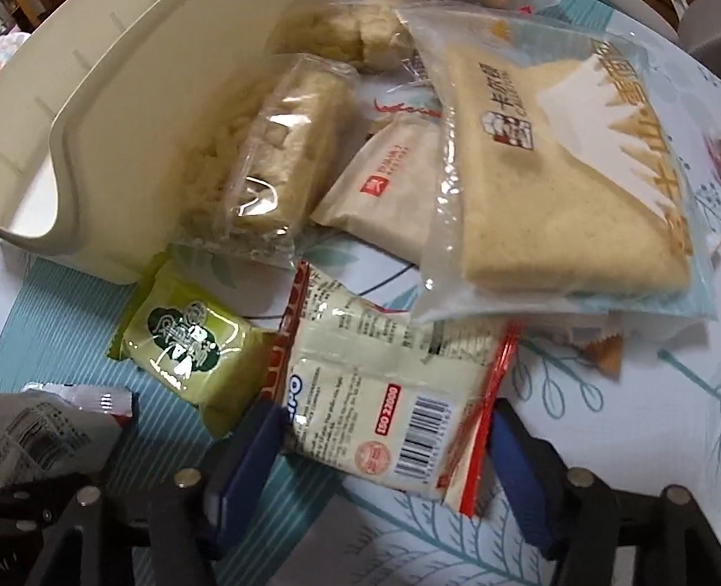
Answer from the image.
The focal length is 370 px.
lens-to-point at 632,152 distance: 9.6 cm.
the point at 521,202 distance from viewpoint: 10.1 cm.
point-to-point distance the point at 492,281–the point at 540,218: 2.5 cm.
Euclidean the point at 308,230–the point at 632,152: 13.0 cm.
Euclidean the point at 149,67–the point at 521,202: 13.1 cm.
